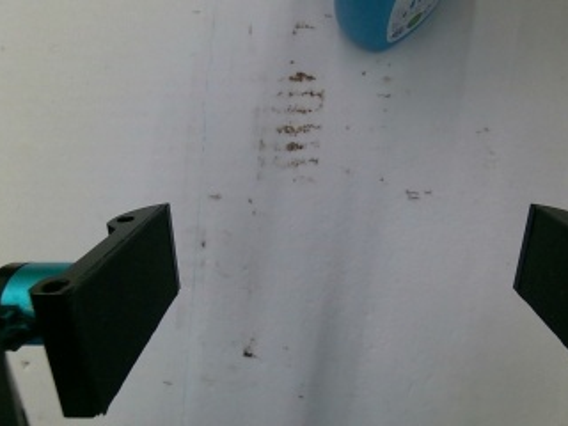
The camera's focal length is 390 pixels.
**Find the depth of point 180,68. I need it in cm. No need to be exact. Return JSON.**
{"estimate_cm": 26}

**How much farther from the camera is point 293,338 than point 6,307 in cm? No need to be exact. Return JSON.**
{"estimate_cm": 17}

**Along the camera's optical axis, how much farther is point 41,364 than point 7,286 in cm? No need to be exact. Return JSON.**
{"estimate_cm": 19}

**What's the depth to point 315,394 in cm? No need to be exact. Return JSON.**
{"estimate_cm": 24}

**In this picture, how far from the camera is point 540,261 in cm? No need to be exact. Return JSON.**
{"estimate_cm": 9}

